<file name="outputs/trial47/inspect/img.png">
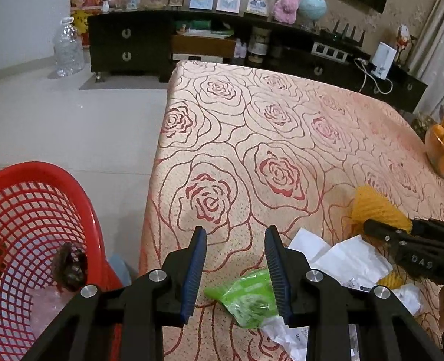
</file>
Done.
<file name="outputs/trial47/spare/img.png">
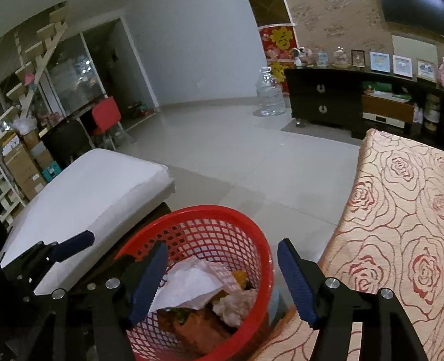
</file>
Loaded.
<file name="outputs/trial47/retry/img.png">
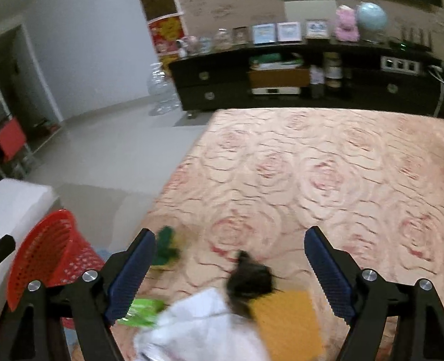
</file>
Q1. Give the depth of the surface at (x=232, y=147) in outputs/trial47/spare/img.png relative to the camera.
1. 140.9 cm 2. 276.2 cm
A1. 1

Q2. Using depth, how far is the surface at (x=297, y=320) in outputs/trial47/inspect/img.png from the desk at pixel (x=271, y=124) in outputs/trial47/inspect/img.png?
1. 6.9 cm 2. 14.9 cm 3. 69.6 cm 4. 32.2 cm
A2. 4

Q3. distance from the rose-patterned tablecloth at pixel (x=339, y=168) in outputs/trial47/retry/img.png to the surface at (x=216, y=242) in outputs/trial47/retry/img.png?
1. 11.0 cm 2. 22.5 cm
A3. 2

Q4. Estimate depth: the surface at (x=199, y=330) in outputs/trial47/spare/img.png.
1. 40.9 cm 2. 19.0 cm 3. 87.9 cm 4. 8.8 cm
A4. 2

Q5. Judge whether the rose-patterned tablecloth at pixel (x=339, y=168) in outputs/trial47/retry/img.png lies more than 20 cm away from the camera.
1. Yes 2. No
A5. 1

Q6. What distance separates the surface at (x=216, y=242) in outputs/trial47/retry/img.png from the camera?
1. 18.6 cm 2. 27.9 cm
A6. 2

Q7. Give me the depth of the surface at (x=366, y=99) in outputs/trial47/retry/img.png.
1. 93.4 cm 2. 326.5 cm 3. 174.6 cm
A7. 1

